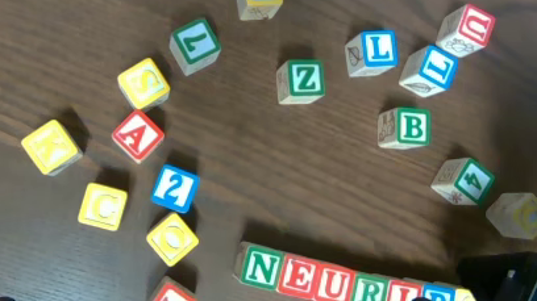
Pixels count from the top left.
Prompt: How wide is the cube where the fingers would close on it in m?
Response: About 0.031 meters across.

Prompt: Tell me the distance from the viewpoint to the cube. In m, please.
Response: It's about 0.320 meters away.

